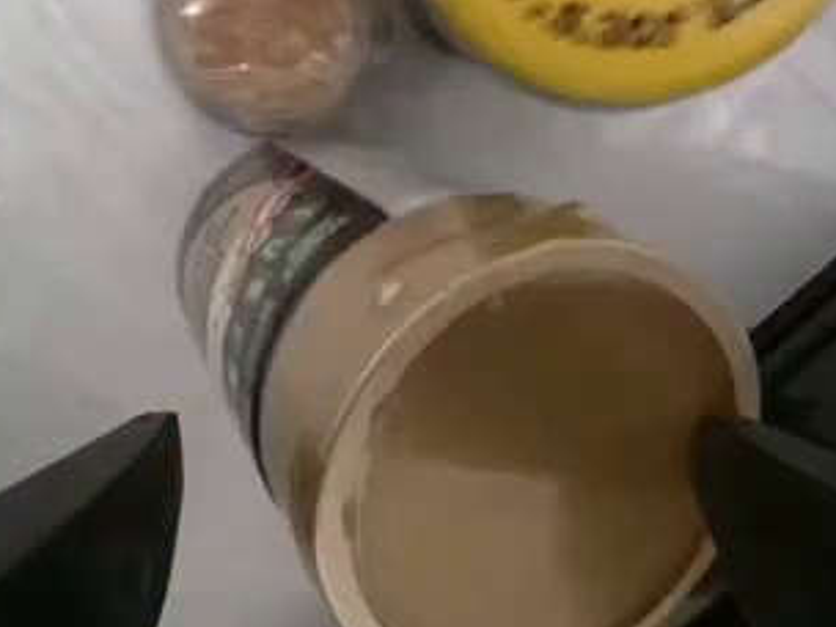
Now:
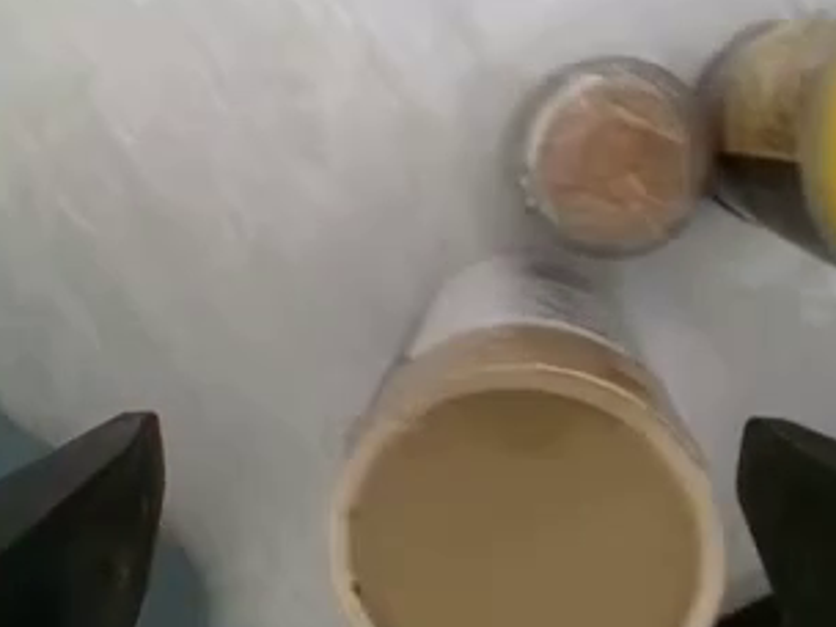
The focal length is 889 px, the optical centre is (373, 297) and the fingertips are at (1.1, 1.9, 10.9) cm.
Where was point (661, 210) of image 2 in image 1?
[336, 64]
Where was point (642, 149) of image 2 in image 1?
out of view
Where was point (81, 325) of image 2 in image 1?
out of view
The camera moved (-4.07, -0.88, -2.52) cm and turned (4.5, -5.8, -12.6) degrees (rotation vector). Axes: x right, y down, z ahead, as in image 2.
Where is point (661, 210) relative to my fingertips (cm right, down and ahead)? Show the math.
In image 1: (336, 64)
Lens distortion: small
With the camera's turn undone = (336, 64) rotated by (-4.5, 5.8, 12.6) degrees = (469, 143)
Parallax in x = 469 − 661 = -192 px
Pixels from centre = 469 − 373 = 96 px
Depth = (focal length × move right − pixels from centre × move ahead) ÷ parallax = (889 × (-4.07) − 96 × (-2.52)) ÷ (-192) = (-3618.23 − (-241.92)) ÷ (-192) = -3376.31 ÷ (-192) = 17.6 cm
Right of the camera = (x − centre x) × depth ÷ focal length = (661 − 373) × 17.6 ÷ 889 = 5.7 cm
Down from the camera = (y − centre y) × depth ÷ focal length = (210 − 297) × 17.6 ÷ 889 = -1.7 cm
From the fingertips = (right, down, depth) − fingertips = (5.7, -1.7, 17.6) − (1.1, 1.9, 10.9) = (4.6, -3.6, 6.7) cm
Would closing now pinch that exact spot? no
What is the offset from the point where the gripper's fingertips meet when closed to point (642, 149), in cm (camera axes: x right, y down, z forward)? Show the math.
In image 1: out of view, so can't triangulate
Estimated depth ≈ 16.9 cm
Right of the camera = (x − centre x) × depth ÷ focal length = (642 − 373) × 16.9 ÷ 889 = 5.1 cm
Down from the camera = (y − centre y) × depth ÷ focal length = (149 − 297) × 16.9 ÷ 889 = -2.8 cm
From the fingertips = (right, down, depth) − fingertips = (5.1, -2.8, 16.9) − (1.1, 1.9, 10.9) = (4.0, -4.7, 6.0) cm
Would closing now pinch that exact spot? no
